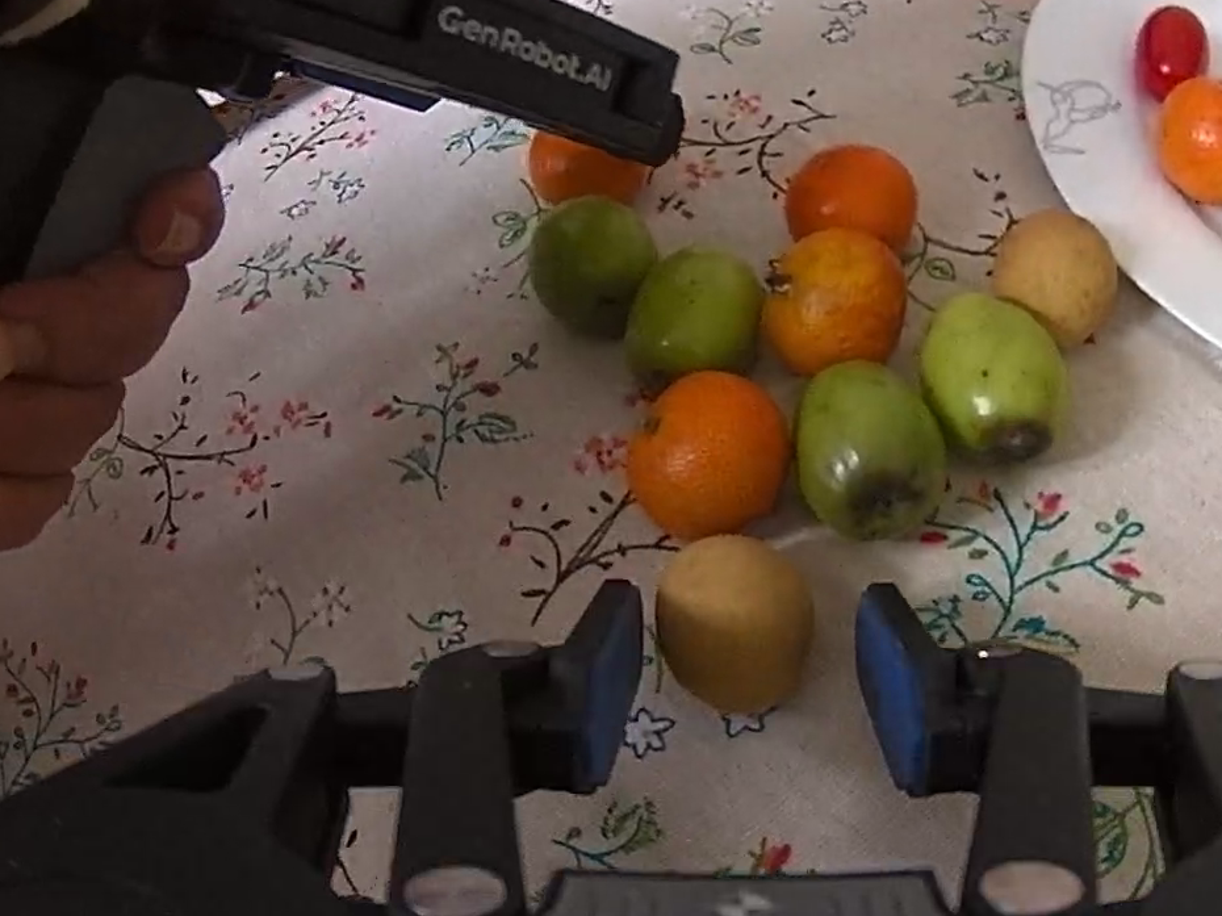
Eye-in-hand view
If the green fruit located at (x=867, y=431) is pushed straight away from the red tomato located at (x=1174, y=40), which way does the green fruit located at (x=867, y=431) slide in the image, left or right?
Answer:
left
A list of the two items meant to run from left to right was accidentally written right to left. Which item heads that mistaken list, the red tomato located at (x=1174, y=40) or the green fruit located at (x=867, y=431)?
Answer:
the red tomato
